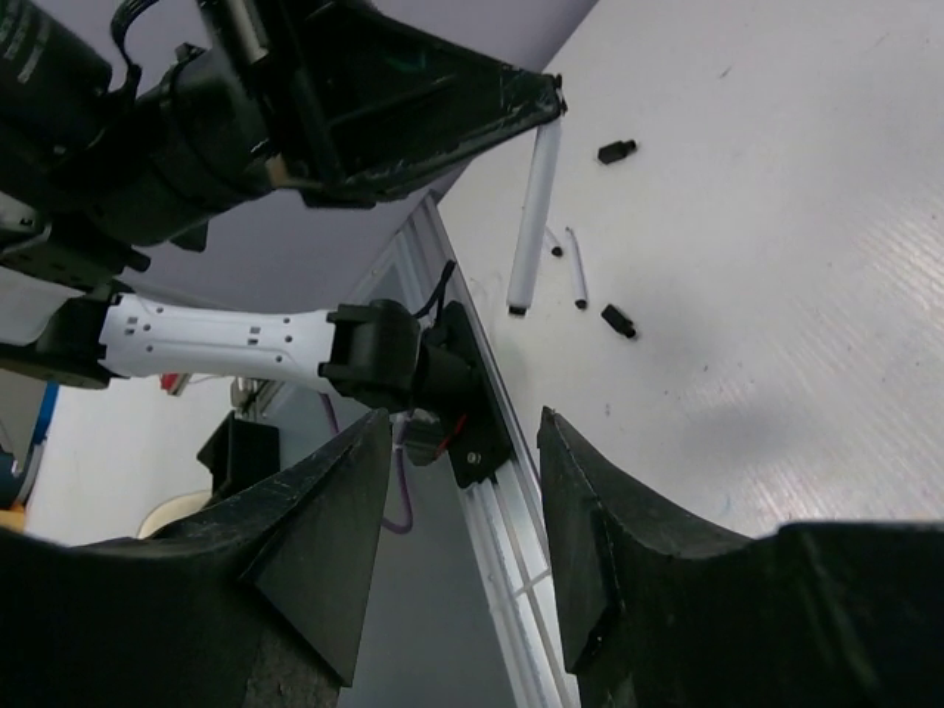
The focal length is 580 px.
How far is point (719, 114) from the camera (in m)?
0.447
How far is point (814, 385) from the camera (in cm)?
34.2
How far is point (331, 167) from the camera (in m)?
0.209
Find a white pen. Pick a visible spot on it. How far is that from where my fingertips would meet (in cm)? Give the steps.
Where the fingertips would meet: pixel (462, 423), depth ≈ 14.9 cm
White pen: pixel (528, 247), depth ≈ 22.6 cm
Forward = object depth - fingertip depth = 22.6 - 14.9 = 7.7 cm
Right of the fingertips ≈ 2.3 cm
Down from the fingertips ≈ -5.9 cm
Total distance = √(forward² + right² + down²) = √(7.7² + 2.3² + (-5.9)²) = 10.0 cm
